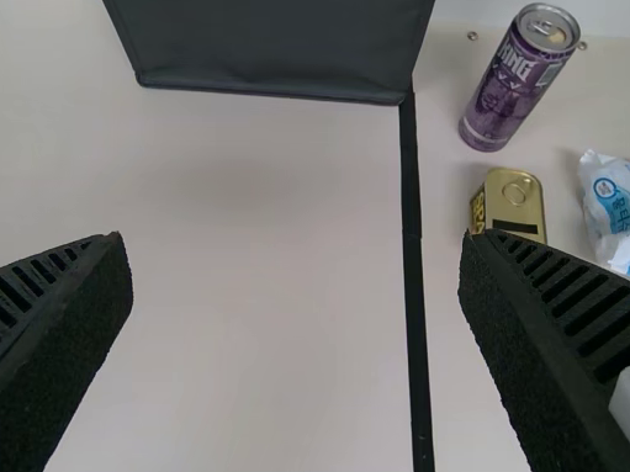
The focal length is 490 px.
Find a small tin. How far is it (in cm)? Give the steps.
Position in the image: (508, 202)
Edge pixels: (472, 198), (543, 208)
Apparent span = sqrt((543 - 472)**2 + (208 - 198)**2) = 72 px
Real span ~ 6.4 cm
Depth = focal length * real span / apparent span = 490 * 6.4 / 72 = 43.6 cm
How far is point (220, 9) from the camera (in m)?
0.435
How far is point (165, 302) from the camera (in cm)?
42.9
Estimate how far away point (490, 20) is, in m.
0.605
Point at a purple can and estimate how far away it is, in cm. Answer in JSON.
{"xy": [541, 41], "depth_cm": 39.2}
